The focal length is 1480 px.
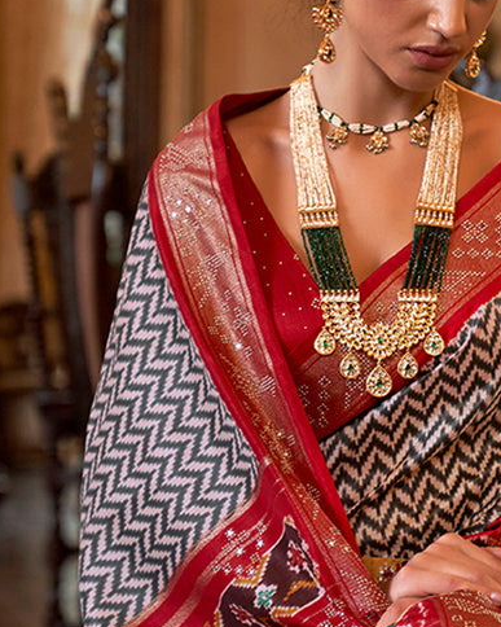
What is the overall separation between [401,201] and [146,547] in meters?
0.54

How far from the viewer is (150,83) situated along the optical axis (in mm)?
7080

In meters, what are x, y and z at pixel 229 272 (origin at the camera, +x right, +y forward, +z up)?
(-0.02, 1.79, 0.05)

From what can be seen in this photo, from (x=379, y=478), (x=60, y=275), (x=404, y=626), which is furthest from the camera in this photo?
(x=60, y=275)

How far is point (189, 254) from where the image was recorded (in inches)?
71.9

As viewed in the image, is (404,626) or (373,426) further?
(373,426)

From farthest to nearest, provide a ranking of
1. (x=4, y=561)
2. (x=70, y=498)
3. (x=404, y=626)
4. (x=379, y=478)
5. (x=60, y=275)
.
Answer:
(x=70, y=498) → (x=4, y=561) → (x=60, y=275) → (x=379, y=478) → (x=404, y=626)

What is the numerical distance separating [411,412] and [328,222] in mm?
277

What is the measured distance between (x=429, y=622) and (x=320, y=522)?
0.84 feet

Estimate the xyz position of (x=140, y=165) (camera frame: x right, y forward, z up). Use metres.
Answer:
(-0.50, 6.84, 0.68)

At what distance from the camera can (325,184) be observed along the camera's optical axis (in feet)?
6.18

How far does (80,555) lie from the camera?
71.1 inches

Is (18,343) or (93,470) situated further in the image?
(18,343)

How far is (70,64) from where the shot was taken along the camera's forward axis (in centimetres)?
897

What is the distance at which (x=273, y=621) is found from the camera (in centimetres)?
161

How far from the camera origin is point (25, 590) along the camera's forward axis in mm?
5286

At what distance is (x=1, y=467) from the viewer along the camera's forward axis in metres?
8.21

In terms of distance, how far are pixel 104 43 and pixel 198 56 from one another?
372 cm

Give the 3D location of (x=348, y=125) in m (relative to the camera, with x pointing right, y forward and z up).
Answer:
(0.13, 1.94, 0.25)

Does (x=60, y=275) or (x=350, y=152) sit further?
(x=60, y=275)

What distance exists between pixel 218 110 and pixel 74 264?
180 cm

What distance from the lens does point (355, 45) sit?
1.89 m

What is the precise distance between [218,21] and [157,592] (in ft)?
18.1
